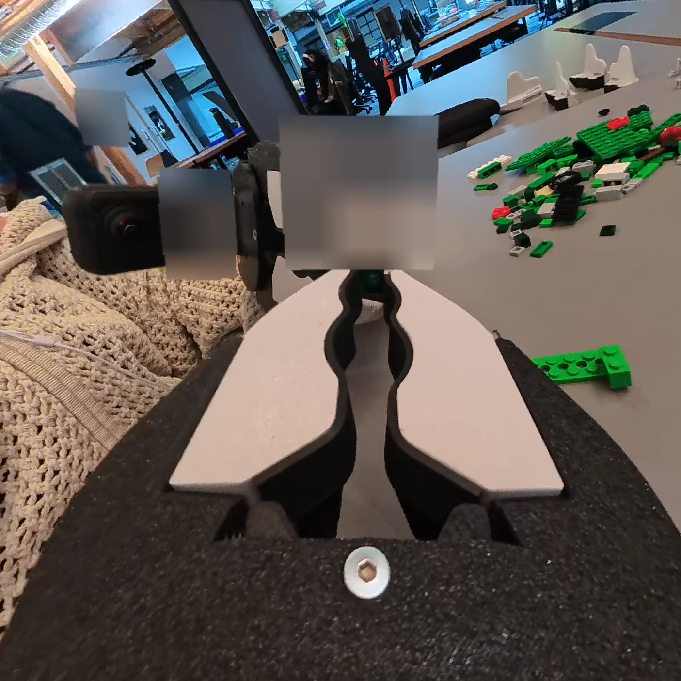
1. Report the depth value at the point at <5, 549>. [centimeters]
About 22.4 centimeters.
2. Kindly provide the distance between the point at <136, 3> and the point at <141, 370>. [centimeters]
About 623.8 centimeters.
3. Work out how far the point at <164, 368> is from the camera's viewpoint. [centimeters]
About 36.0 centimeters.
